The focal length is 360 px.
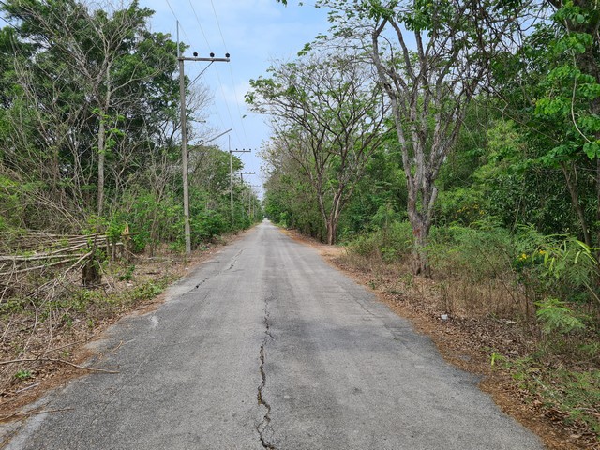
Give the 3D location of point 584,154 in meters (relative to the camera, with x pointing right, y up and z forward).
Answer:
(3.73, 0.93, 4.73)

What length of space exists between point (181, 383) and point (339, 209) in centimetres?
2040

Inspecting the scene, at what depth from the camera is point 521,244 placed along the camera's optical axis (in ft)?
16.0

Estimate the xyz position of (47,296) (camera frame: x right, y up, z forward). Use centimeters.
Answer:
(-383, -109, 547)

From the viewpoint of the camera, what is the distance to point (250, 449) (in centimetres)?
268

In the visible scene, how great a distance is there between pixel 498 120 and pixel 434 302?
3.86 meters

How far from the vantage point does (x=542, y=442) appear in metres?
2.77

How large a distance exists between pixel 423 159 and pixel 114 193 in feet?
38.3

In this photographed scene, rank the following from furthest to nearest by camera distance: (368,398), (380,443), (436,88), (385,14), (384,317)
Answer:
(436,88) > (385,14) > (384,317) > (368,398) > (380,443)

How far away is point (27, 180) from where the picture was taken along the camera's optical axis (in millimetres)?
10250

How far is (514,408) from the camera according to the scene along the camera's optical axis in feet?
10.8

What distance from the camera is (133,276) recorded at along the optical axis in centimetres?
1012

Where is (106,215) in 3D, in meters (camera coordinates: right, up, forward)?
(-6.58, 0.33, 12.28)

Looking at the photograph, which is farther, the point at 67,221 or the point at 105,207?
the point at 105,207

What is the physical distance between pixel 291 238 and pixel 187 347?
1091 inches

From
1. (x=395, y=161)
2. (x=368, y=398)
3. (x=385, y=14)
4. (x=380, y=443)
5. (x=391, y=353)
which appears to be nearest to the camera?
(x=380, y=443)

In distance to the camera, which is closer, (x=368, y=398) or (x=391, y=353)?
(x=368, y=398)

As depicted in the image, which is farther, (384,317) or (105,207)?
(105,207)

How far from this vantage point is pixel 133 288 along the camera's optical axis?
8453 millimetres

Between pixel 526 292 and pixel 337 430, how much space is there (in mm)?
3676

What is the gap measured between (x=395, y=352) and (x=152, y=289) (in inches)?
236

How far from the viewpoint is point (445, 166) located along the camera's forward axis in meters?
10.1

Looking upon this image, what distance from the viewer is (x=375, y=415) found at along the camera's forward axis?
10.3 ft
